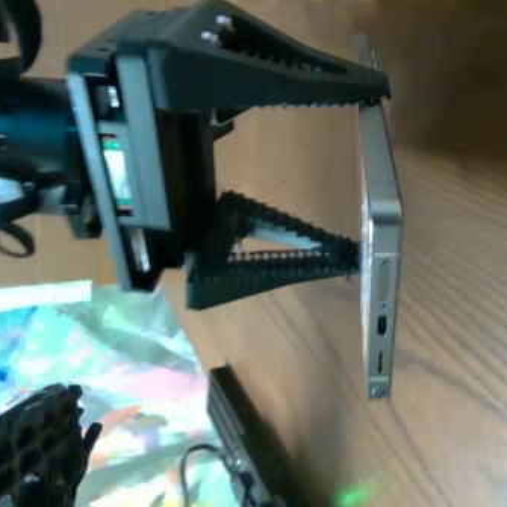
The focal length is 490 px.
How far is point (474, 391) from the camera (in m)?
0.245
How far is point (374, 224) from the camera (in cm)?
11.4
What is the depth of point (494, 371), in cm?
23.4
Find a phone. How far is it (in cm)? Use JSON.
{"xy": [382, 214], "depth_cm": 11.5}
